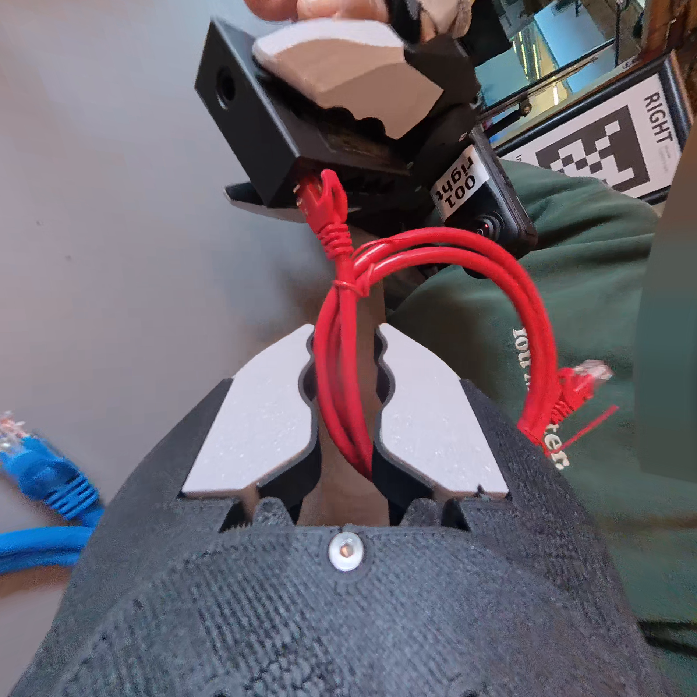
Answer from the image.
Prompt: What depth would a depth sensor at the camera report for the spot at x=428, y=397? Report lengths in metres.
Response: It's 0.088 m away.

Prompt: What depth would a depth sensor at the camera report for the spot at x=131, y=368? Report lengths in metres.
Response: It's 0.130 m away.

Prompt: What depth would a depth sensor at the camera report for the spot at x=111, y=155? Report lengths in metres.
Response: It's 0.146 m away.

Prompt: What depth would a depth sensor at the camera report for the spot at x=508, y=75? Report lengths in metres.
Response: It's 4.292 m away.

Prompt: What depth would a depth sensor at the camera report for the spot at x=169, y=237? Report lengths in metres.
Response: It's 0.159 m away.

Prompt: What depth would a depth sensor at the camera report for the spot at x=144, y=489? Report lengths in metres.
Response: It's 0.063 m away.

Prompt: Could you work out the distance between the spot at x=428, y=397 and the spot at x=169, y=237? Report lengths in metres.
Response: About 0.158 m apart.

